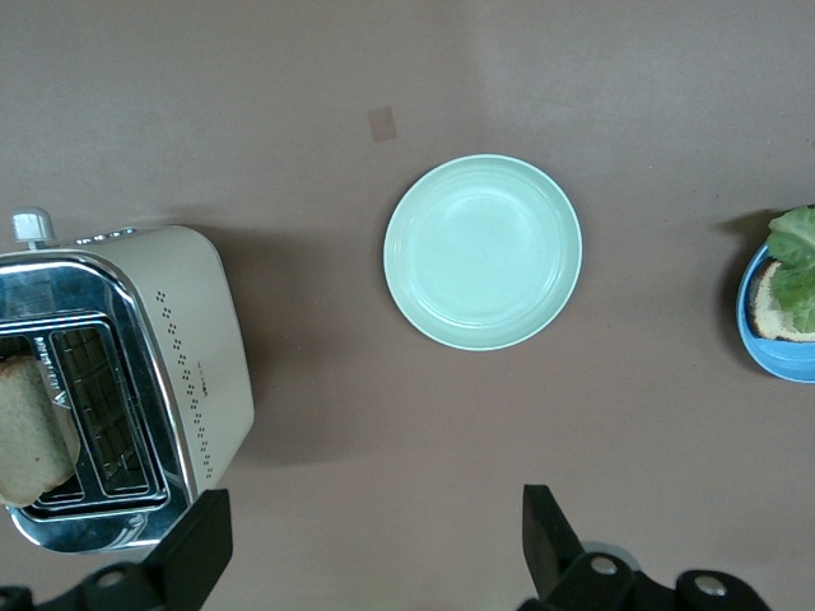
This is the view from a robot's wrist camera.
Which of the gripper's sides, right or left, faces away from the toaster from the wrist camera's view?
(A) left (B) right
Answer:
(B)
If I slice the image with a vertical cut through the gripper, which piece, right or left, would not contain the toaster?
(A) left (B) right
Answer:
(B)
